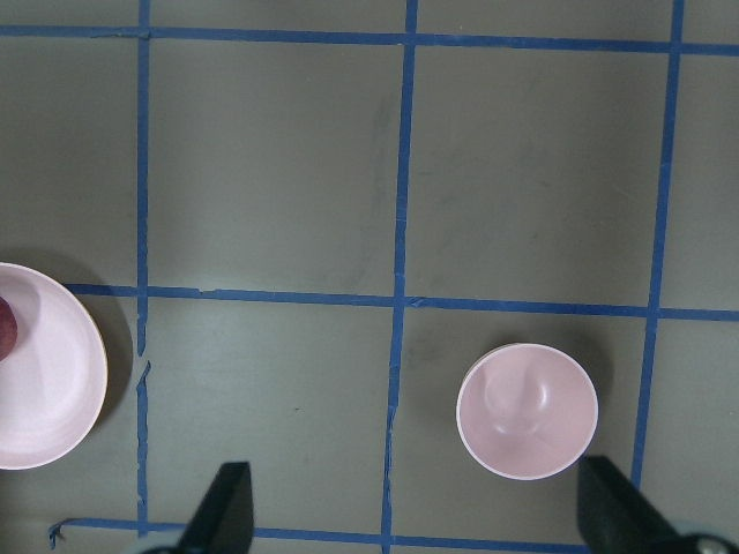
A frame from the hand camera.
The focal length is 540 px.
Q1. What's the grasp width for the small pink bowl seen at (527, 403)? Roughly is fine. Use a full sentence.
A1. The width across the small pink bowl seen at (527, 403) works out to 12cm.

Q2. What is the true 3D distance from the small pink bowl seen at (527, 403) to the red apple seen at (8, 326)? Roughly is fine. Use a full sentence.
A2. The distance separating the small pink bowl seen at (527, 403) and the red apple seen at (8, 326) is roughly 48cm.

